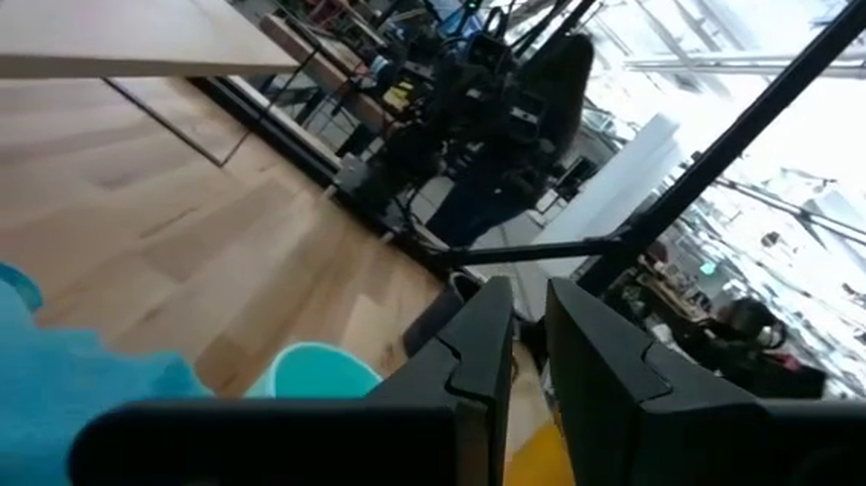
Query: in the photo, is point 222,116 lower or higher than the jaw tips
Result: higher
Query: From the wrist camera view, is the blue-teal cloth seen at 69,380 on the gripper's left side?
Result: yep
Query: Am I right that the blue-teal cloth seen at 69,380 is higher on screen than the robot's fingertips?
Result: nope
